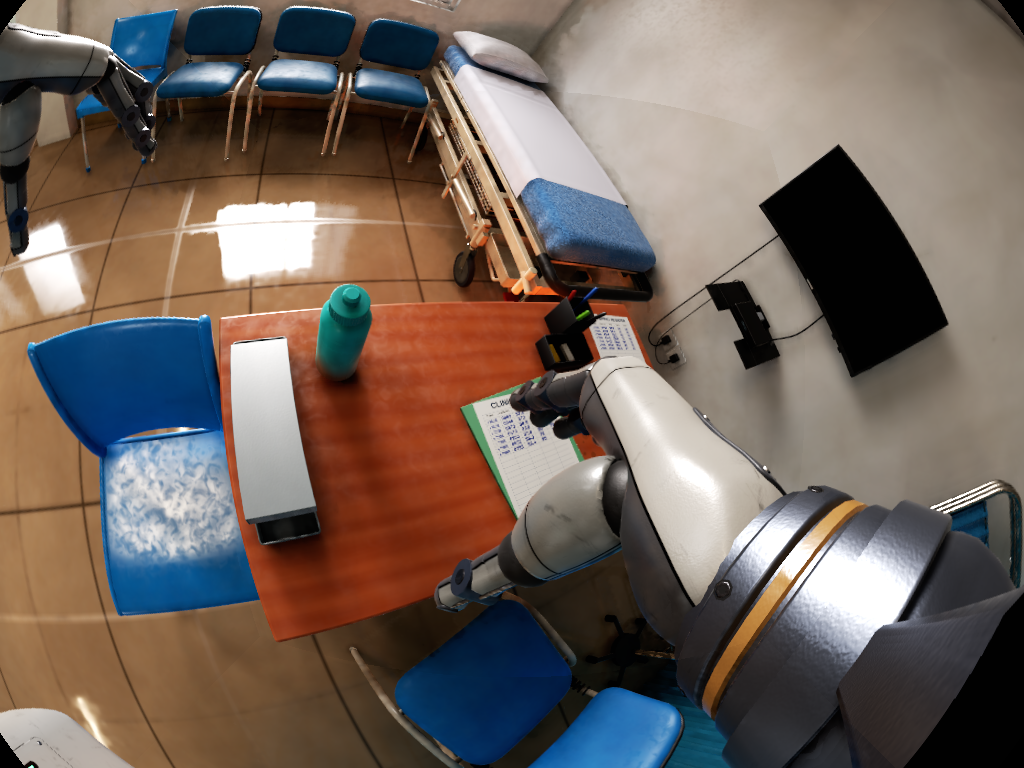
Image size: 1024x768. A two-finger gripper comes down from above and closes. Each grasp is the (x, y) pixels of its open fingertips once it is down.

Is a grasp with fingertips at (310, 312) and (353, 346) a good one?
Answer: No

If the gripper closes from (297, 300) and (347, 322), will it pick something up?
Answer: No

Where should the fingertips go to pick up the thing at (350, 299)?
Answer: [[330, 287], [373, 321]]

